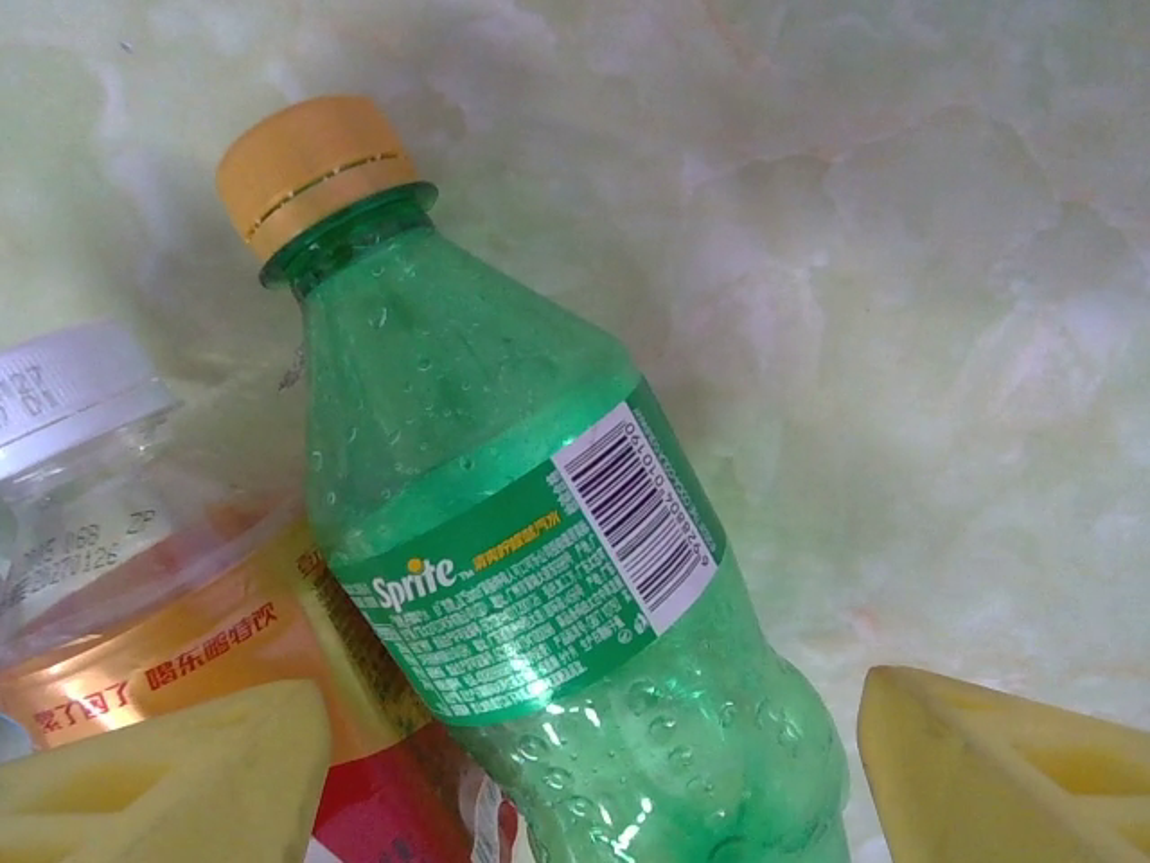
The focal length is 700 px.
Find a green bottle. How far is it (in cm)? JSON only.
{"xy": [513, 516], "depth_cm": 9.6}
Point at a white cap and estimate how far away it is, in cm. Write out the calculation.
Pixel: (81, 382)
Edges: (44, 336), (89, 442)
Size in the image = √((89 − 44)² + (442 − 336)²) = 115 px
Actual size ≈ 1.7 cm
Depth = focal length × actual size ÷ size in the image = 700 × 1.7 ÷ 115 = 10.3 cm
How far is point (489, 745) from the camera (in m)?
0.11
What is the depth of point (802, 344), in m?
0.15
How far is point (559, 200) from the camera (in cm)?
13.8
